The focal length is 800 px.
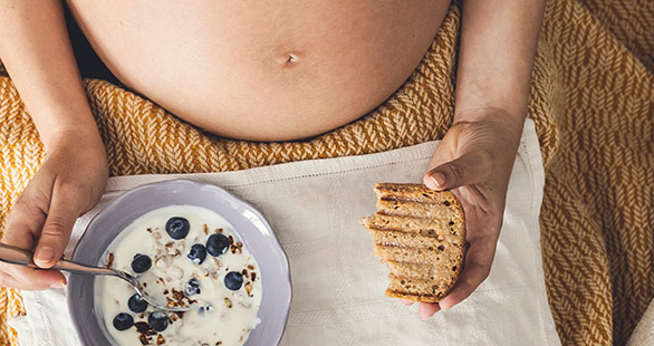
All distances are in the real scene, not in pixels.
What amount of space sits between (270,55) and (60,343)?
14.7 inches

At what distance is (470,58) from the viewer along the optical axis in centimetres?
97

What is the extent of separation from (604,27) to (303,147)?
51 centimetres

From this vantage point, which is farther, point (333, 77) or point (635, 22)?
point (635, 22)

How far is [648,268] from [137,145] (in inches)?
27.1

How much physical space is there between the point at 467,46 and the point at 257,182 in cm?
31

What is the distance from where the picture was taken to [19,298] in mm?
854

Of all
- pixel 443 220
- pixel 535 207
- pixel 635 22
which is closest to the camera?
pixel 443 220

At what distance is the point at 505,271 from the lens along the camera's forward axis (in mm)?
936

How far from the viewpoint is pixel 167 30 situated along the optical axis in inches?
32.8

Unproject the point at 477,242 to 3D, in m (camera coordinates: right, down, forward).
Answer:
(0.16, 0.07, 0.87)

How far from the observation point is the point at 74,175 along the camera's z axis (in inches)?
31.9

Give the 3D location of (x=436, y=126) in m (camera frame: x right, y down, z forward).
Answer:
(0.13, -0.05, 0.95)

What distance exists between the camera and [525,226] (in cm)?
95

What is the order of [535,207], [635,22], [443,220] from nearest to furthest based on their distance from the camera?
1. [443,220]
2. [535,207]
3. [635,22]

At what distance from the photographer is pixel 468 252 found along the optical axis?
2.84 feet

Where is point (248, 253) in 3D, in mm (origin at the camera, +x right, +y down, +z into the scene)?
(-84, 86, 846)

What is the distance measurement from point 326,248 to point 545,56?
0.41 metres

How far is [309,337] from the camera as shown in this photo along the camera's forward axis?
0.88 meters

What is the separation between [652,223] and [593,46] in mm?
258

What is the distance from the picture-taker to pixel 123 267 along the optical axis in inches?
32.1

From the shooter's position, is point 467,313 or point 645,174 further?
point 645,174
